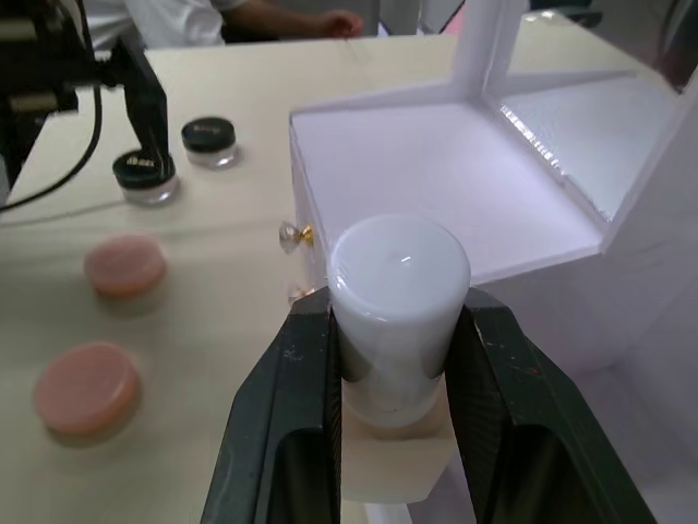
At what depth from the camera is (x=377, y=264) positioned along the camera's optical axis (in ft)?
0.250

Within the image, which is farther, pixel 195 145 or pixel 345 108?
pixel 195 145

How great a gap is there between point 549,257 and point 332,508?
5.67 inches

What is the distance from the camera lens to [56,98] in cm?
20.2

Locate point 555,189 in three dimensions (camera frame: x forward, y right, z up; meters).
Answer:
(0.216, 0.105, 0.036)

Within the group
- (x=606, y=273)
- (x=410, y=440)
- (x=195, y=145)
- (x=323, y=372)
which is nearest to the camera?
(x=323, y=372)

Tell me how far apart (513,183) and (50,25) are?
0.729ft

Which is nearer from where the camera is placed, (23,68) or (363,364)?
(363,364)

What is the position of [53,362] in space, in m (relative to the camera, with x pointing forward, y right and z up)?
(0.261, -0.182, -0.063)

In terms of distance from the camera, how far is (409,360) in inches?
3.08

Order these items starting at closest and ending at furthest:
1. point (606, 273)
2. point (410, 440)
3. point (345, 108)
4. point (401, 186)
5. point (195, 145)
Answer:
point (410, 440), point (606, 273), point (401, 186), point (345, 108), point (195, 145)

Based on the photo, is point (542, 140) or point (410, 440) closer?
point (410, 440)

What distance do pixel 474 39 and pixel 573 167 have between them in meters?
0.102

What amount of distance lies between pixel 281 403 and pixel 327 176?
0.571 ft

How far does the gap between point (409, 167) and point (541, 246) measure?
0.081m

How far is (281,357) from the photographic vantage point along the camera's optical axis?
70mm

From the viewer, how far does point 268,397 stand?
63mm

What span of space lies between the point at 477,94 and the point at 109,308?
295 mm

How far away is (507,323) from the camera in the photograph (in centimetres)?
7.6

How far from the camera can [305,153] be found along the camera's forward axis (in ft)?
0.781

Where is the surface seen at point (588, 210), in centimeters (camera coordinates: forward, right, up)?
(19.9, 11.2, 2.3)

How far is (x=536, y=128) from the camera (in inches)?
9.76

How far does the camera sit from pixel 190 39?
822 mm
